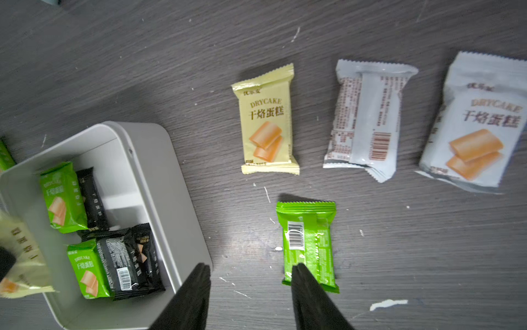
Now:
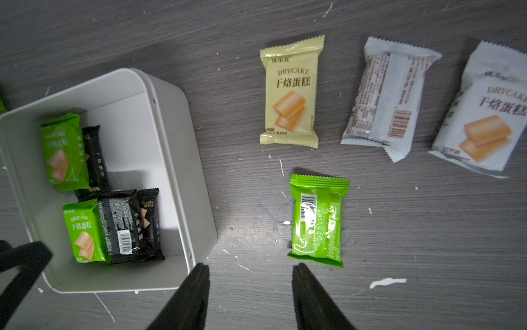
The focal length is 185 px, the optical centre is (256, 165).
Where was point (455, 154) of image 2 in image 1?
[443, 173]
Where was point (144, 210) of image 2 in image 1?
[140, 246]
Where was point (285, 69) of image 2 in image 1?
[258, 101]
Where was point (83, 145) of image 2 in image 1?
[79, 189]
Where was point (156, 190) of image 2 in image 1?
[149, 225]
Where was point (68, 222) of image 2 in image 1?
[73, 262]
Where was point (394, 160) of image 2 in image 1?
[379, 181]
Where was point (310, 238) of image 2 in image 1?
hidden
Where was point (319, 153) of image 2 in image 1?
[303, 178]
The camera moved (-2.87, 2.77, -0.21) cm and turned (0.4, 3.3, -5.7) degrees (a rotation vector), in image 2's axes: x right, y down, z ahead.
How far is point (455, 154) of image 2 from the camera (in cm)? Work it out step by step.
Same point in image 1: (443, 173)
Lens distortion: small
With the camera's turn undone = (443, 173) rotated by (-0.4, -3.3, 5.7) degrees = (421, 191)
Shift in y = 191 − 154 = 37 px
Pixels from centre = 191 − 165 = 26 px
Depth = (focal length × move down − pixels from centre × move ahead) ÷ shift = (185 × 2.77 − 26 × (-0.21)) ÷ 37 = (512.45 − (-5.46)) ÷ 37 = 517.91 ÷ 37 = 14.0 cm
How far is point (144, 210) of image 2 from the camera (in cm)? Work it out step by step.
Same point in image 1: (140, 246)
Lens distortion: small, but non-square pixels can throw off triangulation
Estimated depth ≈ 21.2 cm
